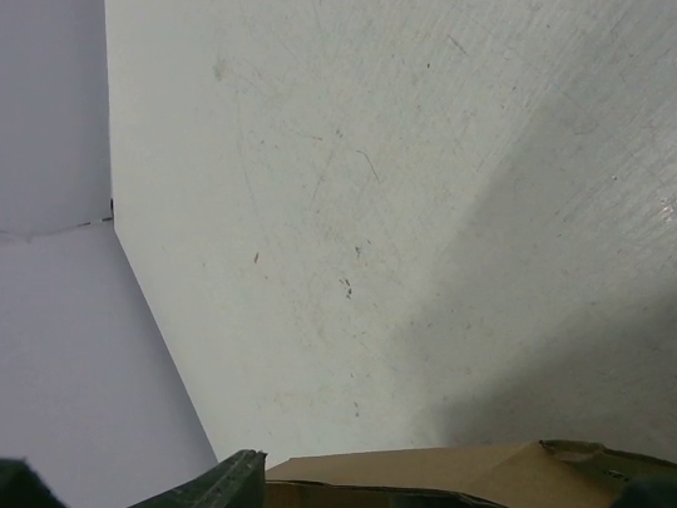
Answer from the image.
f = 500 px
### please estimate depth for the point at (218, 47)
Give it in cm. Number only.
30.9

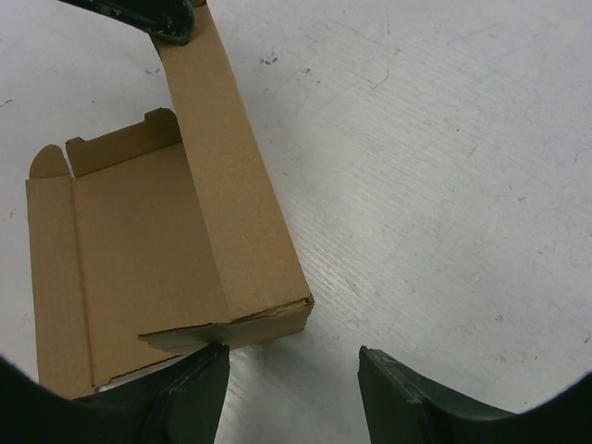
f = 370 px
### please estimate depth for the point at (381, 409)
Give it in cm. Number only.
11.1

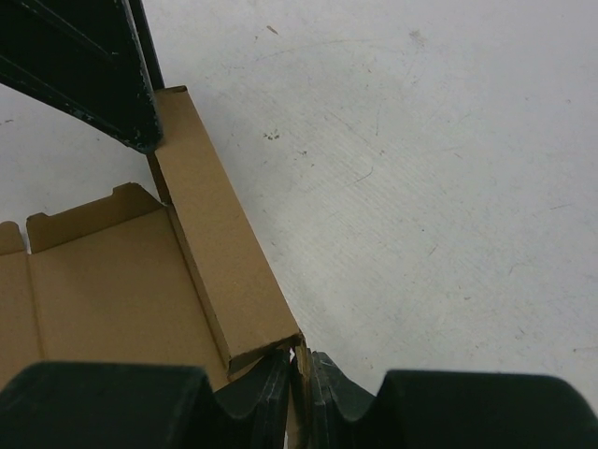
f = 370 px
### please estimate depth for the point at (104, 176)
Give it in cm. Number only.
23.7

